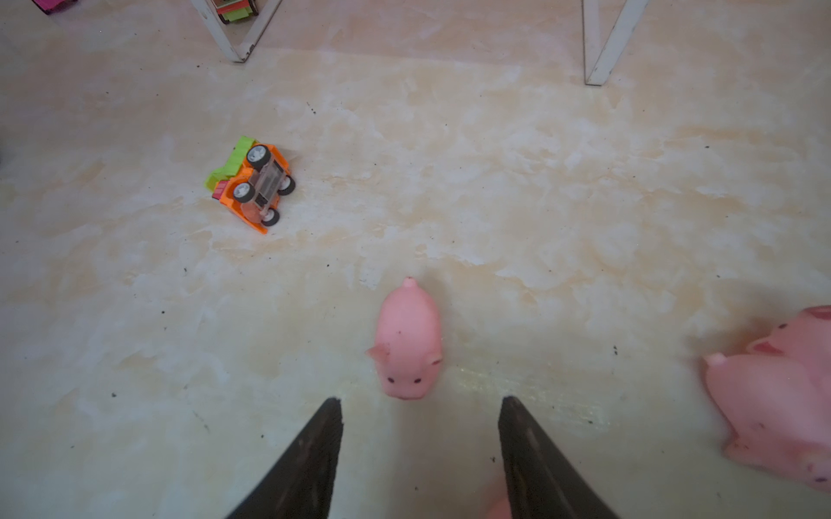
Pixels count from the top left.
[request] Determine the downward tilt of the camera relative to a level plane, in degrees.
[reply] 68 deg
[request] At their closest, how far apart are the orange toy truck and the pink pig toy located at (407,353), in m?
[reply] 0.09 meters
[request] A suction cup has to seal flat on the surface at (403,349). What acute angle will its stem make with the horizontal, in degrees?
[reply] 88 deg
